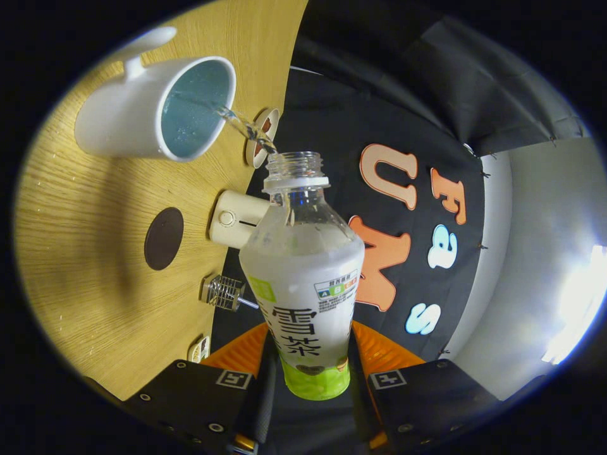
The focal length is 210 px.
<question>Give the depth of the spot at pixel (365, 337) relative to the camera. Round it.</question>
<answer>11 centimeters</answer>
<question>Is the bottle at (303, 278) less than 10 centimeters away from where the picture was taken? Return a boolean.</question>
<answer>True</answer>
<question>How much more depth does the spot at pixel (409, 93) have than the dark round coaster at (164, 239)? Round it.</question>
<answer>45 centimeters</answer>
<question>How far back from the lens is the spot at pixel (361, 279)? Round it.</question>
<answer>71 centimeters</answer>
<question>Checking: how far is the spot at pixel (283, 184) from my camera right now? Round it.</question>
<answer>9 centimeters</answer>
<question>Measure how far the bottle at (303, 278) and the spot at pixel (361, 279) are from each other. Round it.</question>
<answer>69 centimeters</answer>
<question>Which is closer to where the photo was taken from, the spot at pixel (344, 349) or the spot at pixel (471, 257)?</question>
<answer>The spot at pixel (344, 349)</answer>
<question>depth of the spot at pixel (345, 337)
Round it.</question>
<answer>10 centimeters</answer>
